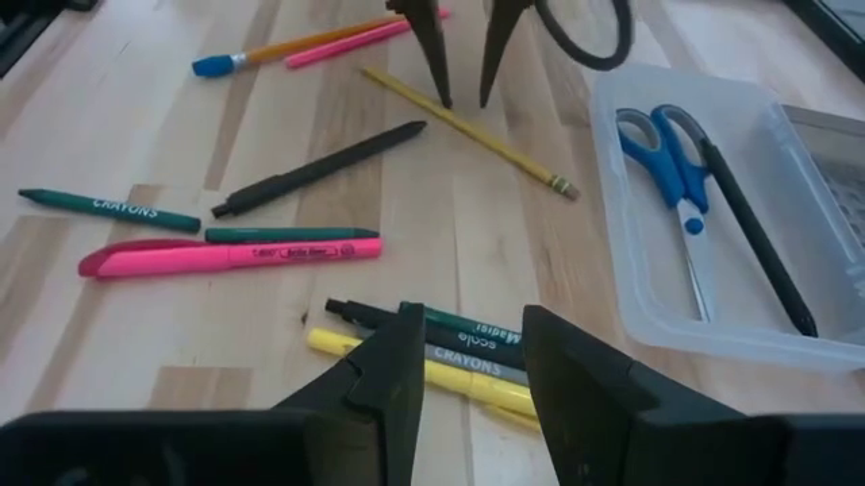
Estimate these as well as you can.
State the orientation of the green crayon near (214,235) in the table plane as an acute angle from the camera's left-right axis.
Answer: 8°.
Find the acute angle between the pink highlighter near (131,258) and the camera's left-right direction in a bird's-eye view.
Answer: 10°.
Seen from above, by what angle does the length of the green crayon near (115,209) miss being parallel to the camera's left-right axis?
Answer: 7°.
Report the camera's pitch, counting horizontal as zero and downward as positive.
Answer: 54°.
